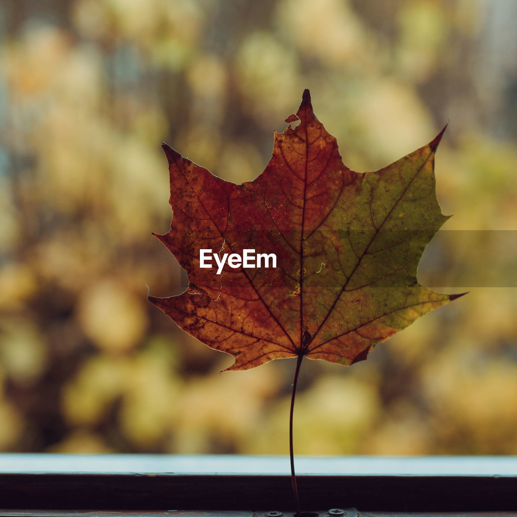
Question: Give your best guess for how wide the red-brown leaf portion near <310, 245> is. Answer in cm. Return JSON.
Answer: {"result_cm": 12.0}

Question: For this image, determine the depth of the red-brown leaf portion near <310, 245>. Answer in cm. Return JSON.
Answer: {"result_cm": 27.6}

